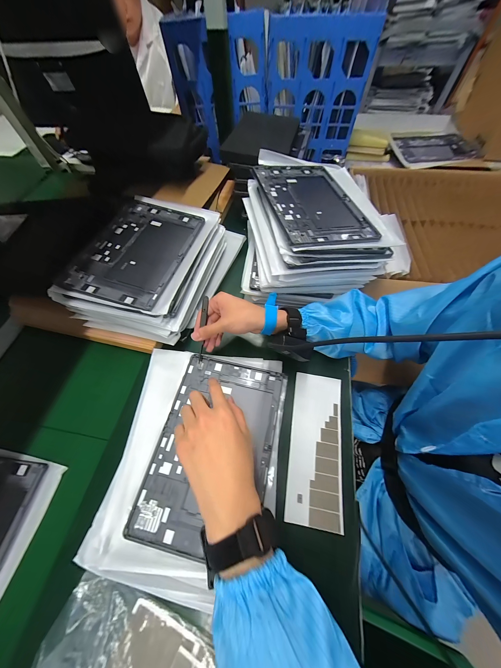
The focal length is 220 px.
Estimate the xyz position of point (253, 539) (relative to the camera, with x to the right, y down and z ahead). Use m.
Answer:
(0.003, 0.177, 0.185)

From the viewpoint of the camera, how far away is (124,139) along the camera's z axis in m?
0.823

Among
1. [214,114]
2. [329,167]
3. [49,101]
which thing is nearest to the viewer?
[329,167]

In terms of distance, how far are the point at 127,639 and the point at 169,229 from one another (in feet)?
1.983

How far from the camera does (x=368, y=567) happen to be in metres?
0.417

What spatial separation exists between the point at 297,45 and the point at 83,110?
29.05 inches

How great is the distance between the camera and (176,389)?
364 mm

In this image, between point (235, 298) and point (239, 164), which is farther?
point (239, 164)

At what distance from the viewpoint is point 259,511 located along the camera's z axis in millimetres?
198

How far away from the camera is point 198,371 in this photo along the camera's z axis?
1.243 feet

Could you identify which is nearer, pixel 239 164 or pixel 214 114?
pixel 239 164

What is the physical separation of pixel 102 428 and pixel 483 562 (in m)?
0.516

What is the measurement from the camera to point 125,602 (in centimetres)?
26.3

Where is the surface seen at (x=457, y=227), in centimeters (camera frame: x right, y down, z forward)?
(52.2, -26.7, 54.4)

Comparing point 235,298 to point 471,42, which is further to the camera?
point 471,42

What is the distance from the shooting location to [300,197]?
41.5cm

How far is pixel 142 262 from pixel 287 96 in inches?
26.59

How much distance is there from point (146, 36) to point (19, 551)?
1.908 meters

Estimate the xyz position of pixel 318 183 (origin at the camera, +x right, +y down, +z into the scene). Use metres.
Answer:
(0.144, -0.318, 0.457)

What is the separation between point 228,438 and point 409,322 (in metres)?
0.295

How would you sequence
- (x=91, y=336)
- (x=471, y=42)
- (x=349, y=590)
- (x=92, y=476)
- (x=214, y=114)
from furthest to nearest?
(x=471, y=42)
(x=214, y=114)
(x=91, y=336)
(x=92, y=476)
(x=349, y=590)

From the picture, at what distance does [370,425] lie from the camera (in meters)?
0.470

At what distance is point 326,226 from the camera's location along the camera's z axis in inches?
14.67
